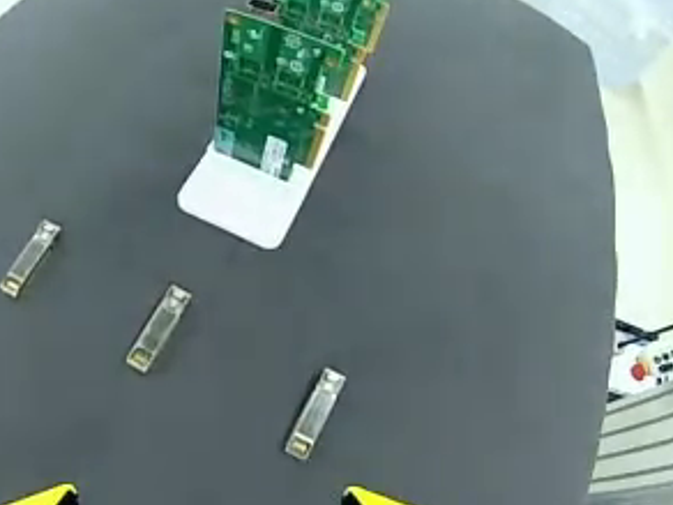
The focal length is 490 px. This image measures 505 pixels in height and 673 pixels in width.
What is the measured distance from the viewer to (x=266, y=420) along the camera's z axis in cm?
27.8

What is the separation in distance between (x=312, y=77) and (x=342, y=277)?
146 mm

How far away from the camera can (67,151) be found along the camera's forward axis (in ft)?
1.077

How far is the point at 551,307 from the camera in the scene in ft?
1.272

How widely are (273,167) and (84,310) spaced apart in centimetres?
15.4

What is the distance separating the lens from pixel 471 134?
1.511 ft

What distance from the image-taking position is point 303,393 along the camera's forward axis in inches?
11.53

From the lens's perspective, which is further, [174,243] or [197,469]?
[174,243]

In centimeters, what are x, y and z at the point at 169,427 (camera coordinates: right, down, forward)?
(-9.6, 10.2, 25.8)

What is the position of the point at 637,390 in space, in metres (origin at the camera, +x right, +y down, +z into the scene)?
(0.518, 0.202, 0.678)

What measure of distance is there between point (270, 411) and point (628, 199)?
2152 millimetres

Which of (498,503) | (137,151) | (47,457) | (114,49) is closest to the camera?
(47,457)

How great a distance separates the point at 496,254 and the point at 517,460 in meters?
0.164

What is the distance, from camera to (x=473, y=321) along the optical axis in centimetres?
35.6

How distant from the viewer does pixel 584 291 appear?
0.410 meters

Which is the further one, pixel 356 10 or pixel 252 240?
pixel 252 240

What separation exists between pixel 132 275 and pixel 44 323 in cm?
6.6

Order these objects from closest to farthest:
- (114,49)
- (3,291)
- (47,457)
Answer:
(47,457) < (3,291) < (114,49)

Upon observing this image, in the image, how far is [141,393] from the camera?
0.863 ft

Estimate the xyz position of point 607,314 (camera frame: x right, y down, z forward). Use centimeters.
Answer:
(26.1, 4.8, 40.8)

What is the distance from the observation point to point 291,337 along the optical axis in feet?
1.010

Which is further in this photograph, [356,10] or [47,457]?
[356,10]

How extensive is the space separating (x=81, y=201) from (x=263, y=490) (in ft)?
0.766
